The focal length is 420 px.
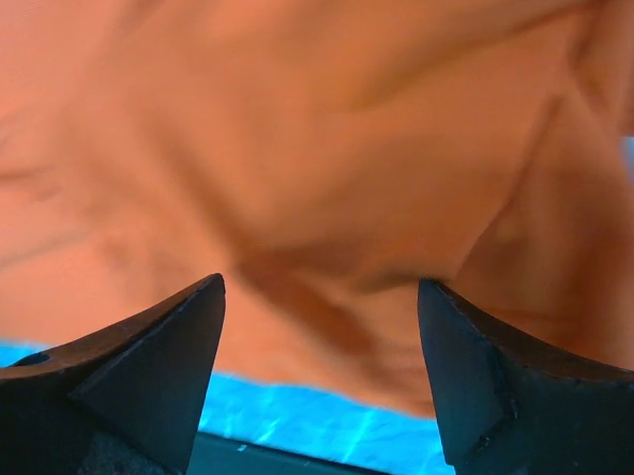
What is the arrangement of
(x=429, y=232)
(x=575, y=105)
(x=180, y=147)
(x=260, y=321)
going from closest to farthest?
(x=575, y=105) → (x=429, y=232) → (x=180, y=147) → (x=260, y=321)

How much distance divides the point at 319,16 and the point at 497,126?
6.0 cm

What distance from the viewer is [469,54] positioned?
0.112m

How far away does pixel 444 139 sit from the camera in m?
0.125

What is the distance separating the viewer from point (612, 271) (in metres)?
0.125

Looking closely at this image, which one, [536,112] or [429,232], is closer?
[536,112]

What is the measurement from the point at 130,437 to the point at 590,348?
142mm

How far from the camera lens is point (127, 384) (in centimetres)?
8.3

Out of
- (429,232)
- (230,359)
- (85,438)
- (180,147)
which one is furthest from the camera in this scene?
(230,359)

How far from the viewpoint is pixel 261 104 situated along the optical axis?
0.463ft

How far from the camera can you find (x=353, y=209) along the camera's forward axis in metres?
0.145

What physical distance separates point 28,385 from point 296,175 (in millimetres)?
105

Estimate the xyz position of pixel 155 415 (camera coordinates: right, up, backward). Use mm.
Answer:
(-36, -40, -96)

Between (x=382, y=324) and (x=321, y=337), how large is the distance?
0.095ft

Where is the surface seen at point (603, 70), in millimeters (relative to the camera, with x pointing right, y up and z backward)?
(73, 43, -103)

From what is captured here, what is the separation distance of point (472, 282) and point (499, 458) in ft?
0.257

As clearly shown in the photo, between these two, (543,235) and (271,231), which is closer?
(543,235)

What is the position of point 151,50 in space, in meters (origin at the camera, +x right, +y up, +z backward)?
(-0.057, 0.064, -0.145)

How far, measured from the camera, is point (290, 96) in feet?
0.446

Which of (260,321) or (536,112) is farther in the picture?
(260,321)

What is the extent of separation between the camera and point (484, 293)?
145 mm

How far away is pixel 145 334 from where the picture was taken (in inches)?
3.66

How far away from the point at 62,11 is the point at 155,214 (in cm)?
8.0
